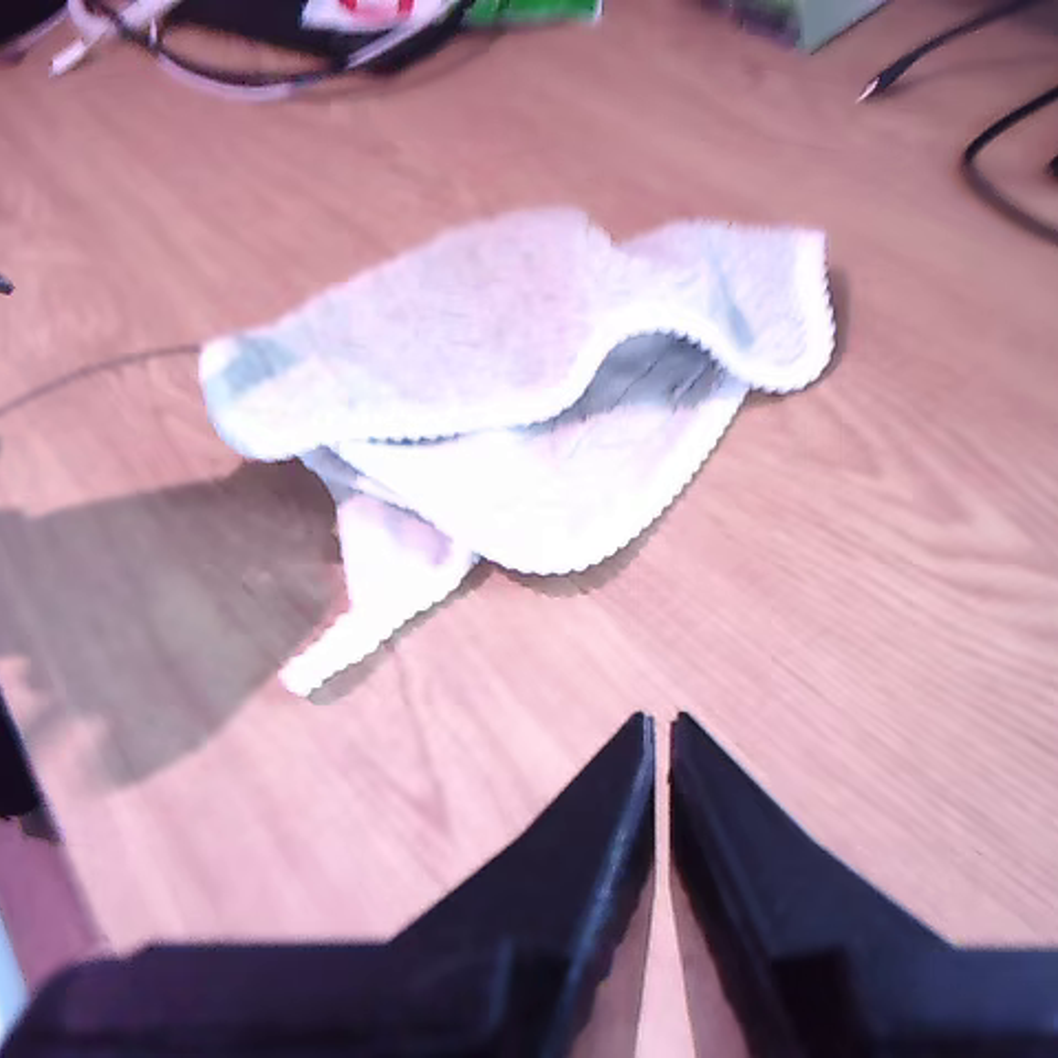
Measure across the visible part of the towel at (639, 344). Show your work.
Physical size ≈ 20.8 cm
Endpoints: (327, 484), (826, 261)
Size in the image = sqrt((826 - 327)^2 + (484 - 261)^2) = 547 px
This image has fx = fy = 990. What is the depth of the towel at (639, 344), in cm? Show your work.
Distance = focal length * physical size / size in the image = 990 * 20.8 / 547 = 37.6 cm
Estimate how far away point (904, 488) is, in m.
0.337
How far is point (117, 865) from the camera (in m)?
0.308
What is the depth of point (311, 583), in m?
0.362
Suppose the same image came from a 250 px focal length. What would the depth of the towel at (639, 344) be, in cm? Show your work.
Distance = focal length * physical size / size in the image = 250 * 20.8 / 547 = 9.5 cm
